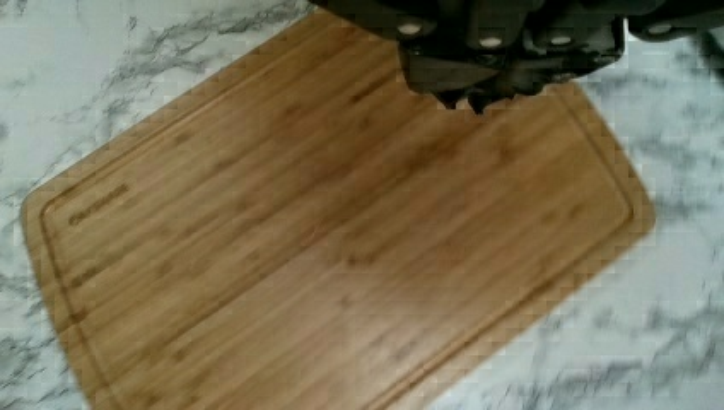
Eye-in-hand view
Prompt: Give me the depth of the spot at pixel column 629, row 134. No need to be exact.
Response: I'd estimate 0.42 meters.

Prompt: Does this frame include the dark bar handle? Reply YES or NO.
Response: NO

